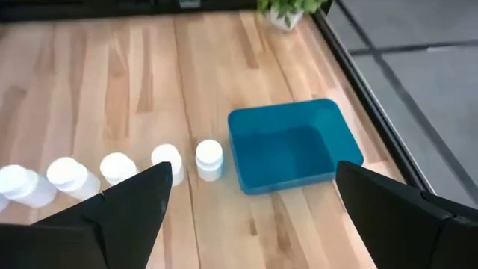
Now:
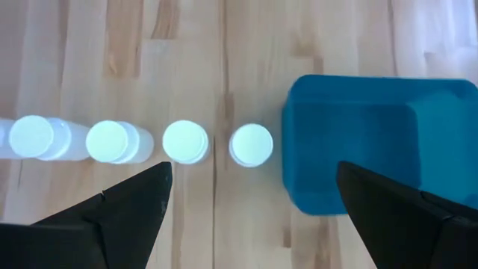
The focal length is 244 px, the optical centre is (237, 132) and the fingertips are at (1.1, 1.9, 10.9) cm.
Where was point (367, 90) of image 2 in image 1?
[278, 116]
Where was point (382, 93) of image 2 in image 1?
[289, 117]
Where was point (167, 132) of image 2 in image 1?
[153, 157]
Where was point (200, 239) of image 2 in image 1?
[186, 242]
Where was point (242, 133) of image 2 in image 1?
[203, 145]
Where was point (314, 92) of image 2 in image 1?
[246, 124]
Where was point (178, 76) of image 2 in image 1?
[156, 133]
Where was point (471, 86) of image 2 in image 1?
[333, 101]
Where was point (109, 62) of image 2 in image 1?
[107, 132]
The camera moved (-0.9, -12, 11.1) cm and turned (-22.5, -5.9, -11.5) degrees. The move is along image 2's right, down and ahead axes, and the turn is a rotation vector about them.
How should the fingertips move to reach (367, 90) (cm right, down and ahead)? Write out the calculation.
In image 1: (278, 116)
Lens distortion: small
With the camera's turn undone = (278, 116) rotated by (22.5, 5.9, 11.5) degrees = (324, 24)
Shift in y = 24 − 90 = -66 px
Pixels from centre = 24 − 132 = -108 px
Depth = (focal length × move down − pixels from centre × move ahead) ÷ shift = (244 × (-12) − (-108) × 11.1) ÷ (-66) = (-2928 − (-1198.8)) ÷ (-66) = -1729.2 ÷ (-66) = 26.2 cm
Right of the camera = (x − centre x) × depth ÷ focal length = (367 − 237) × 26.2 ÷ 244 = 14.0 cm
Down from the camera = (y − centre y) × depth ÷ focal length = (90 − 132) × 26.2 ÷ 244 = -4.5 cm
Offset = (right, down, depth) − fingertips = (14.0, -4.5, 26.2) − (1.1, 1.9, 10.9) = (12.9, -6.4, 15.3) cm
Between the fingers? no
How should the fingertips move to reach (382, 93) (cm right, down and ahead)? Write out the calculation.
In image 1: (289, 117)
Lens distortion: small
With the camera's turn undone = (289, 117) rotated by (22.5, 5.9, 11.5) degrees = (336, 27)
Shift in y = 27 − 93 = -66 px
Pixels from centre = 27 − 132 = -105 px
Depth = (focal length × move down − pixels from centre × move ahead) ÷ shift = (244 × (-12) − (-105) × 11.1) ÷ (-66) = (-2928 − (-1165.5)) ÷ (-66) = -1762.5 ÷ (-66) = 26.7 cm
Right of the camera = (x − centre x) × depth ÷ focal length = (382 − 237) × 26.7 ÷ 244 = 15.9 cm
Down from the camera = (y − centre y) × depth ÷ focal length = (93 − 132) × 26.7 ÷ 244 = -4.3 cm
Offset = (right, down, depth) − fingertips = (15.9, -4.3, 26.7) − (1.1, 1.9, 10.9) = (14.8, -6.2, 15.8) cm
Between the fingers? no
